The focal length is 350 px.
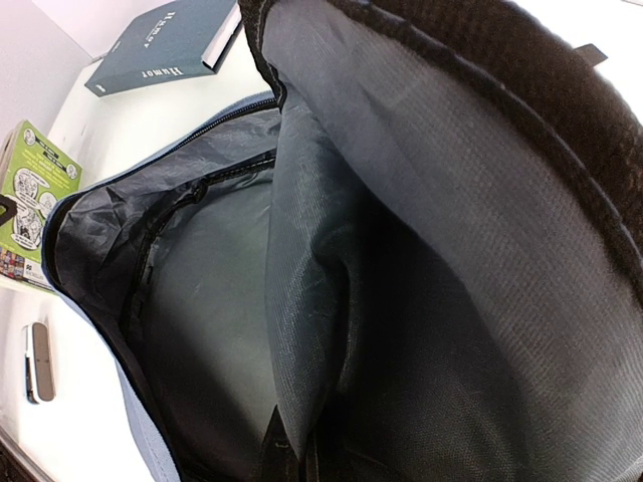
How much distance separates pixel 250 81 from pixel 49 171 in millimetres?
292

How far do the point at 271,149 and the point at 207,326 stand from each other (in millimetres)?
138

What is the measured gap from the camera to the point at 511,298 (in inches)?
2.66

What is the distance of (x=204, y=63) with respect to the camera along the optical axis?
1.215 feet

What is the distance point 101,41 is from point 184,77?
15.05 inches

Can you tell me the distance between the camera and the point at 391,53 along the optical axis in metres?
0.06

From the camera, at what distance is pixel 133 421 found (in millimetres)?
172

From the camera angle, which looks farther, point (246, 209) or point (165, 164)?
point (246, 209)

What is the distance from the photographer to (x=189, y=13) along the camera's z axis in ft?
1.34

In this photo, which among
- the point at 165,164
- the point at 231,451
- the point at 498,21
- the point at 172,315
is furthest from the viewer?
the point at 172,315

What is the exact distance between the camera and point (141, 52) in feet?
1.35

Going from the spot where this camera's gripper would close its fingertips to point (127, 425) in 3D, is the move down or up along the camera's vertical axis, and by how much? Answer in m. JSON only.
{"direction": "down", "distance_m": 0.132}

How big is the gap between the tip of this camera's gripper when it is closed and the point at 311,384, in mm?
22

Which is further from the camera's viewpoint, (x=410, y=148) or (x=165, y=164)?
(x=165, y=164)

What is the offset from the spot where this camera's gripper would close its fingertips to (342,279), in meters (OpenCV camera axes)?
(0.005, -0.041, 0.001)

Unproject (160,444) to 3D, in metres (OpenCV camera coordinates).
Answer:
(-0.083, 0.109, 0.152)

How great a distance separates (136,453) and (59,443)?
0.15m

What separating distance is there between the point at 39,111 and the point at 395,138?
75.9 centimetres

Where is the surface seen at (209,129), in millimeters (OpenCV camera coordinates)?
(-65, -70, 202)

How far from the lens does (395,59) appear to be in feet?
0.20

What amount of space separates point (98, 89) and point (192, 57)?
0.770ft

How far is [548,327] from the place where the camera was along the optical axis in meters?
0.06

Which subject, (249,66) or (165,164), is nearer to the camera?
(165,164)

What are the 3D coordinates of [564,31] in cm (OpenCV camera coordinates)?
(26.2, -22.1, 25.0)

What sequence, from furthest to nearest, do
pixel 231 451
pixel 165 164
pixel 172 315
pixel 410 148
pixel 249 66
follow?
pixel 249 66 > pixel 172 315 > pixel 165 164 > pixel 231 451 > pixel 410 148

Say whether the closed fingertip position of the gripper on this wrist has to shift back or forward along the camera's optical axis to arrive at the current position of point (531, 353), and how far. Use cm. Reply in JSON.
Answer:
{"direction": "back", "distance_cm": 2.7}

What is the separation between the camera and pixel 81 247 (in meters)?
0.23
